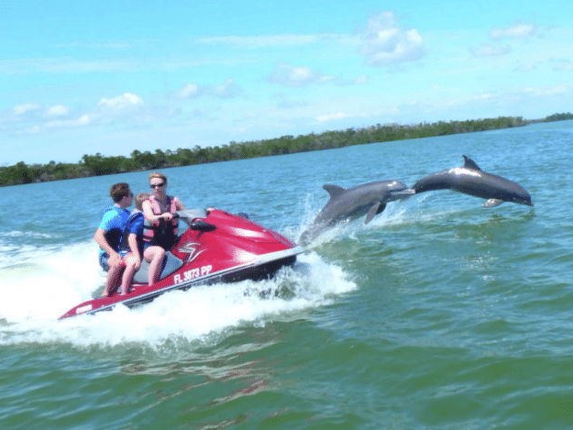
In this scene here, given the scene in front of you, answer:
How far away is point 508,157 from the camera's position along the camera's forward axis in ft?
98.4

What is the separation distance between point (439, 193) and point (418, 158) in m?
21.1

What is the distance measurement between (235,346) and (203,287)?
1.22 meters

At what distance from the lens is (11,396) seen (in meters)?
6.10

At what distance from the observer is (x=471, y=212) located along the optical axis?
14198 mm

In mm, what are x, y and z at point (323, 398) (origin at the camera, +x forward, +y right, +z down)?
(5205, 310, 1550)

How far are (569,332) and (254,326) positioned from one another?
134 inches

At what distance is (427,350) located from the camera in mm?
5893

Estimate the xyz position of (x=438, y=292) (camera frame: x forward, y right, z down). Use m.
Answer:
(7.92, 1.96, 0.99)

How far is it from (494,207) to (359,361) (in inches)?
376

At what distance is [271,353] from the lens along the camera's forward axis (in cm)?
638

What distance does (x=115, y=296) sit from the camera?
8003 millimetres

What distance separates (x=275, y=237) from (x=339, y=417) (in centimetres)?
348

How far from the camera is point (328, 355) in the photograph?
615 cm

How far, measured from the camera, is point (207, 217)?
8.06m

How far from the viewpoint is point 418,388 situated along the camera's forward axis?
515 cm

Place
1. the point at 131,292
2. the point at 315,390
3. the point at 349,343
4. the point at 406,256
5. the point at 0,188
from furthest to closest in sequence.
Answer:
the point at 0,188
the point at 406,256
the point at 131,292
the point at 349,343
the point at 315,390

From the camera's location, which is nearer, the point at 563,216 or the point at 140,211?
the point at 140,211

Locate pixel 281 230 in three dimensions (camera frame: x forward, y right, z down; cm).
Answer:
(1468, -11, 37)

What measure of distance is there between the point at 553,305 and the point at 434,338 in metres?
1.62

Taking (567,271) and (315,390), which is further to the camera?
(567,271)

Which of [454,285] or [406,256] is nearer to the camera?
[454,285]

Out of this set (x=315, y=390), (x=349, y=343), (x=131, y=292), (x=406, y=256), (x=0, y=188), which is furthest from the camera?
(x=0, y=188)
